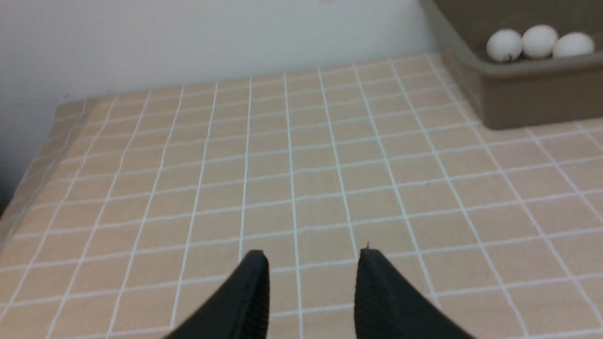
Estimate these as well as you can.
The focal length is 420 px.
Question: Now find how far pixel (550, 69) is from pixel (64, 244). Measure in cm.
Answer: 45.1 centimeters

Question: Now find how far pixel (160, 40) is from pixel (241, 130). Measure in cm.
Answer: 18.6 centimeters

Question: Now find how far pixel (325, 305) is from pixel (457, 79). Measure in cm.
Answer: 31.6 centimeters

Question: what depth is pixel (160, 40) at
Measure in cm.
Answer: 56.8 centimeters

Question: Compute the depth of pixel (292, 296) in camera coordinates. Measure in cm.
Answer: 31.8 centimeters

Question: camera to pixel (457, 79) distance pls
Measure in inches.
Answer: 19.2 inches

